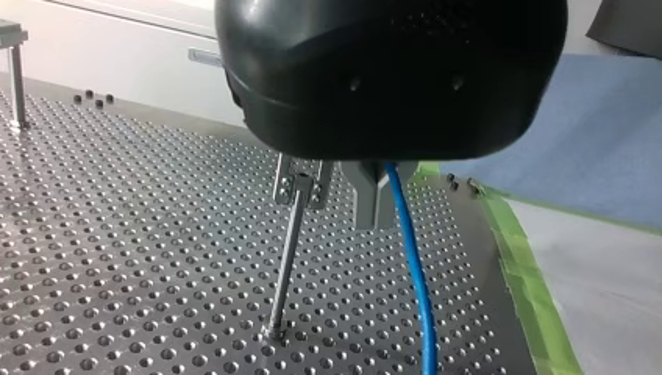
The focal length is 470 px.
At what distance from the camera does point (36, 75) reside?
1149 millimetres

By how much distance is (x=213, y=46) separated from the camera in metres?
1.085

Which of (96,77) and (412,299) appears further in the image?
(96,77)

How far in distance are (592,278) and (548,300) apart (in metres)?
0.101

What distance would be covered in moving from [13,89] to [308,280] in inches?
15.71

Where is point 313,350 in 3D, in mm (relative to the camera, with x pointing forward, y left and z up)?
(334, 16, -104)

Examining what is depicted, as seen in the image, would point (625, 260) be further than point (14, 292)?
Yes

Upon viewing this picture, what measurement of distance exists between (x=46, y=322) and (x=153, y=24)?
94.1 cm

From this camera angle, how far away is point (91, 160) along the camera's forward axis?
50.5 cm

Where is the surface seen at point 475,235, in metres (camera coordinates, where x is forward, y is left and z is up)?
(0.541, -0.158, -0.037)

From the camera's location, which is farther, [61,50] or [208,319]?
[61,50]

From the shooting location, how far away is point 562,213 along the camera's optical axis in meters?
0.673

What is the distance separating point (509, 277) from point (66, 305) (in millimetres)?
387

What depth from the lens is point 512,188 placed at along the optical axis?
2.753 ft

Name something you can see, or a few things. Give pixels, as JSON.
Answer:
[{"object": "cable", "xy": [414, 266]}]

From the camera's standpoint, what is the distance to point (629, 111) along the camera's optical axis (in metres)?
0.940

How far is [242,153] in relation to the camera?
0.604 m

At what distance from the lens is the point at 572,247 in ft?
1.885
